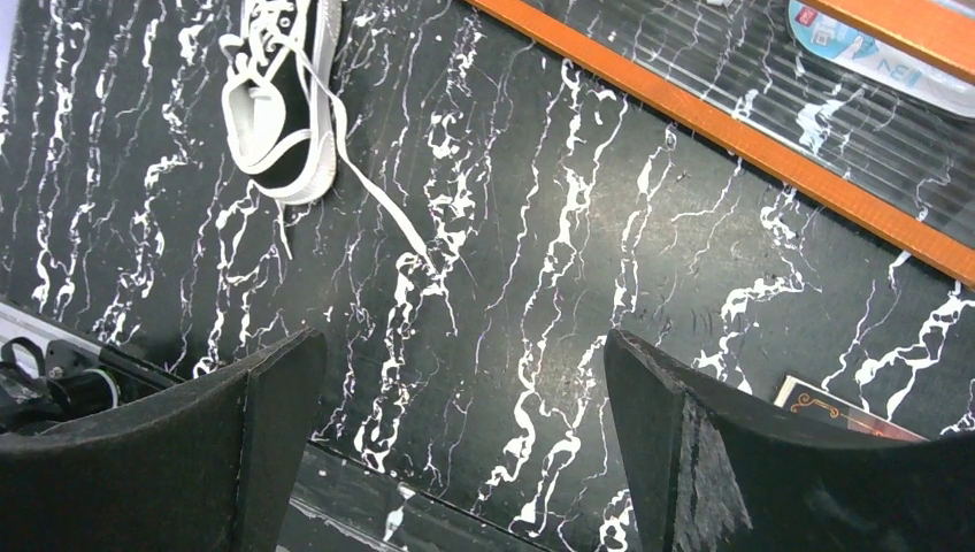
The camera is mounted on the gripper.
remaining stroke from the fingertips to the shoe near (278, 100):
0.304 m
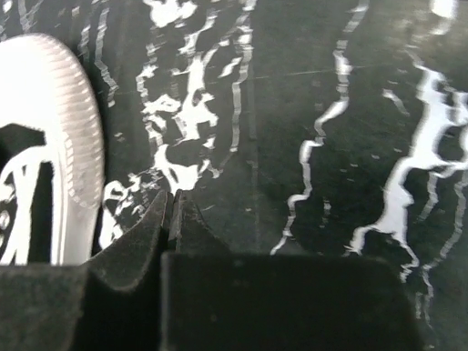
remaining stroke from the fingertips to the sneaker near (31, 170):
0.041 m
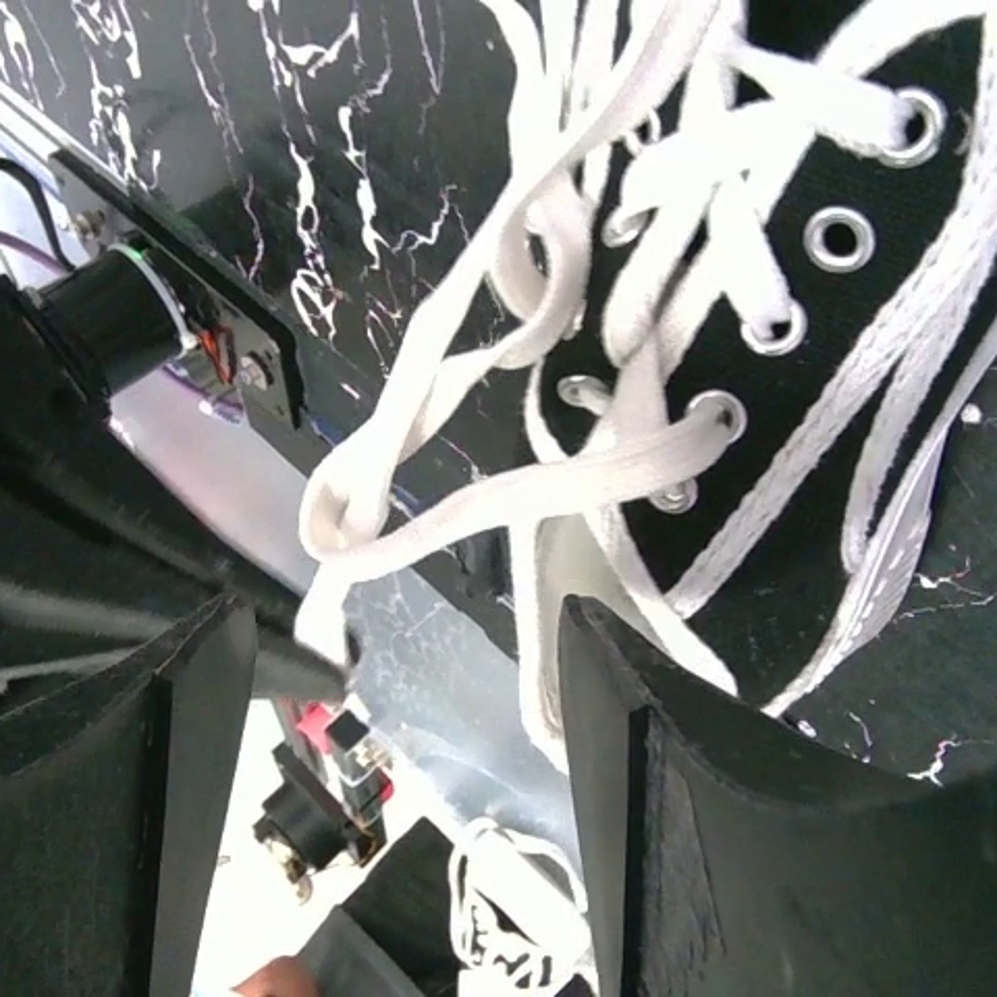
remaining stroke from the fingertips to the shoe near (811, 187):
0.023 m
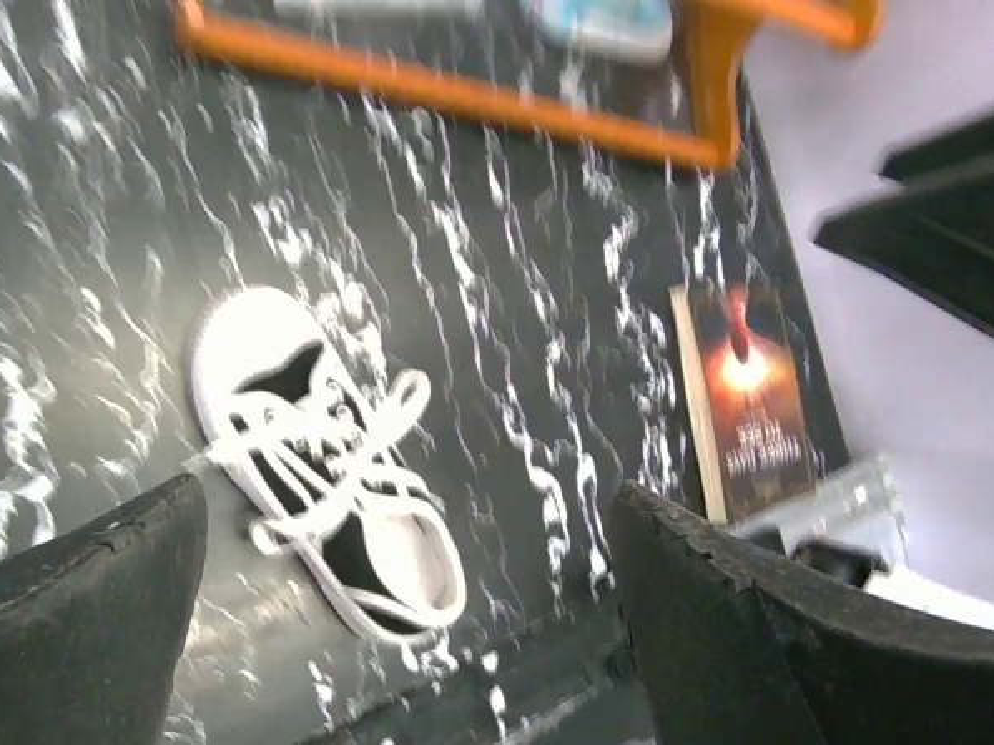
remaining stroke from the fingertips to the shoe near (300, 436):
0.181 m
